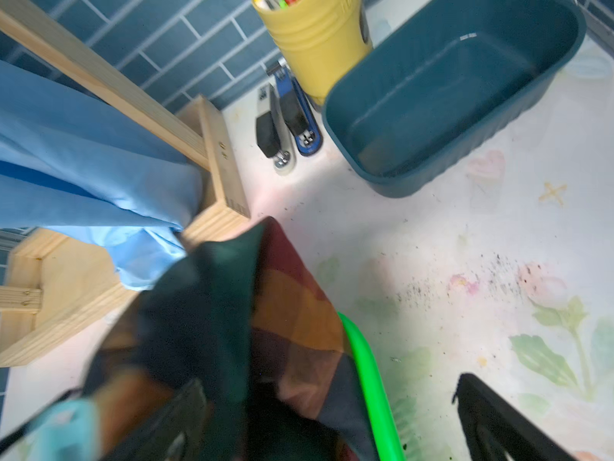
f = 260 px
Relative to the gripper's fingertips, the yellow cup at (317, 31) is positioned 11 millimetres to the left, 150 millimetres up and 279 millimetres forward.
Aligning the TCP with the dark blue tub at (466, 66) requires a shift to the right.
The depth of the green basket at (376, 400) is 183 millimetres.
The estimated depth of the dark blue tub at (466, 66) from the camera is 336 millimetres.
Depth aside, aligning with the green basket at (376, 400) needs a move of 35 millimetres to the right and 89 millimetres down.
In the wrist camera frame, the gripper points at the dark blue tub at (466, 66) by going up.
